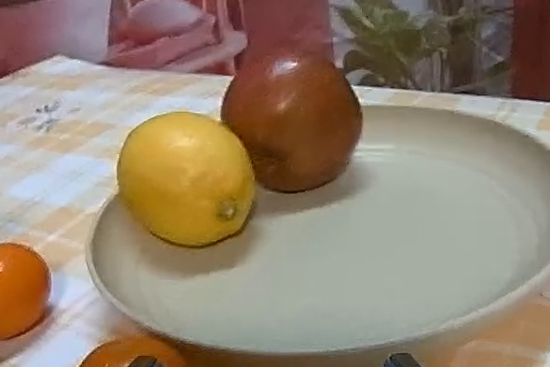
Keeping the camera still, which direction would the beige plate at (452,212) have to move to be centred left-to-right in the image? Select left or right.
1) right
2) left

2

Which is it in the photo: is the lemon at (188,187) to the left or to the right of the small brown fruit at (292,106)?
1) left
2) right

1

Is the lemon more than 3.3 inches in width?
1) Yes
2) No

2

